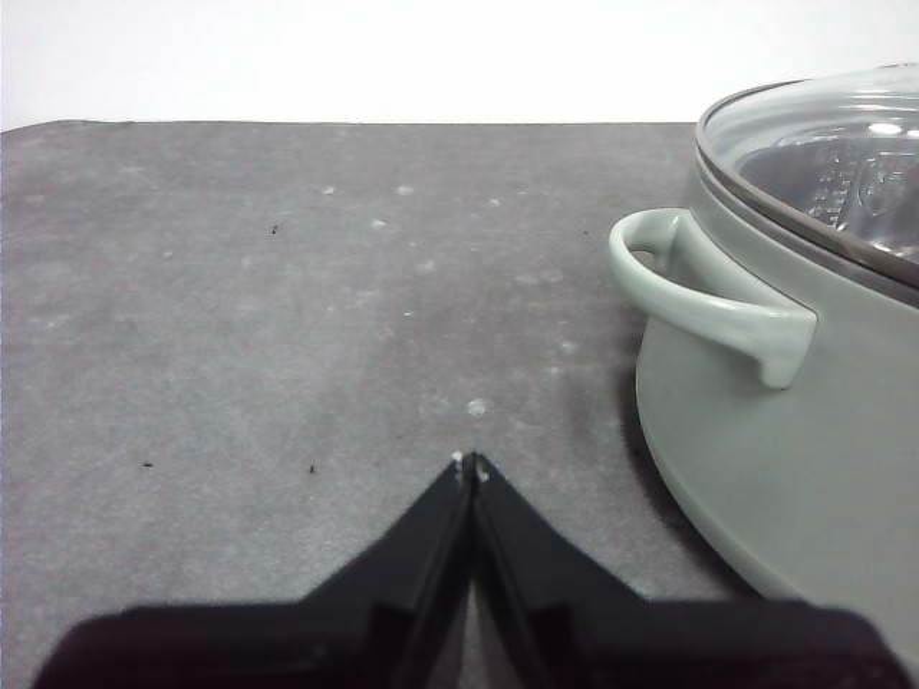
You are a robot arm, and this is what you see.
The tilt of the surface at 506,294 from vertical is 90 degrees.
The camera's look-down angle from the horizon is 35 degrees.
